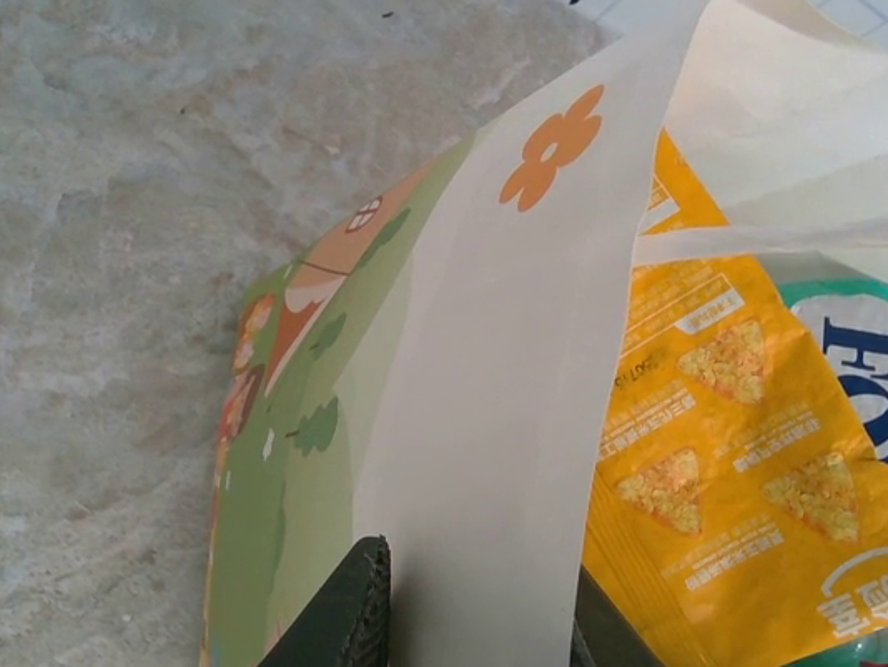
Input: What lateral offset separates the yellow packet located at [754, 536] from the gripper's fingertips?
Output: right 7 centimeters
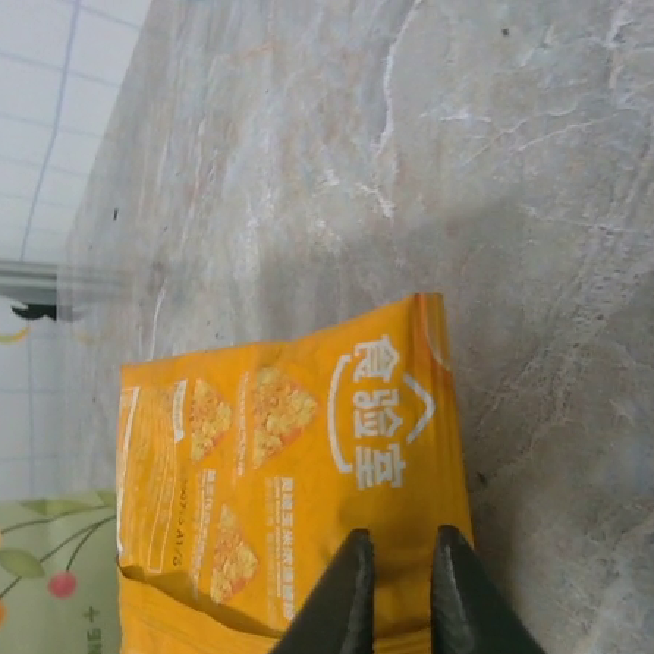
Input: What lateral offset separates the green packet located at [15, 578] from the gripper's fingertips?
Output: left 19 centimeters
